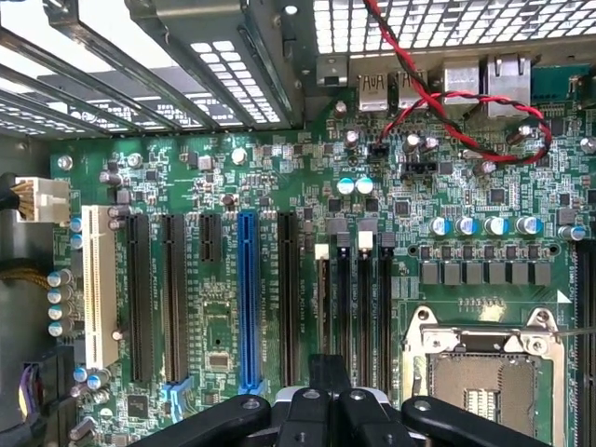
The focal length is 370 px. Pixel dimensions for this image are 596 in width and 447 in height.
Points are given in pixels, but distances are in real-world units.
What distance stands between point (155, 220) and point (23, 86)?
0.088m

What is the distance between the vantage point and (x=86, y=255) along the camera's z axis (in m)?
0.189

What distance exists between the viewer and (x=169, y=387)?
0.188 metres

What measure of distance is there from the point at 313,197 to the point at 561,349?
14.2 cm

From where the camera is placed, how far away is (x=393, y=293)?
187mm

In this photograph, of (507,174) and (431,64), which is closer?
(431,64)

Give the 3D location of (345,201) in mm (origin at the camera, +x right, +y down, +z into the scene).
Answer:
(25, -14, 189)

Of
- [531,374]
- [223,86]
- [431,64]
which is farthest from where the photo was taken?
[531,374]

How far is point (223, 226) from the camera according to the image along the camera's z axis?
0.645 ft

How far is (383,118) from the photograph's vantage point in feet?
0.606

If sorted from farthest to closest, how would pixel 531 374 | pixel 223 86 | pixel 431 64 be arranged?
pixel 531 374 → pixel 431 64 → pixel 223 86

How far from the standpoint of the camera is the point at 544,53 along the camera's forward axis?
0.150 m

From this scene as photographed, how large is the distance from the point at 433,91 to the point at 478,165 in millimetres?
41

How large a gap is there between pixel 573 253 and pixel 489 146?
6.6 centimetres

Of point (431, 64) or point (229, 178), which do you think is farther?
point (229, 178)

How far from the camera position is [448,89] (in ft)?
0.502

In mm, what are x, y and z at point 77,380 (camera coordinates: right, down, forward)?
(-120, 84, 199)

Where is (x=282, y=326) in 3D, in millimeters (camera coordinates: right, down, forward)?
(-7, 49, 184)

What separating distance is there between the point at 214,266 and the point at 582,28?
0.617 ft

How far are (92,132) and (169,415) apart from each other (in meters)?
0.160

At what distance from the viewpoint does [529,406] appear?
0.179 metres

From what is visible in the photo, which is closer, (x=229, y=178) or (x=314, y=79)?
(x=314, y=79)

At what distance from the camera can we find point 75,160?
0.671ft
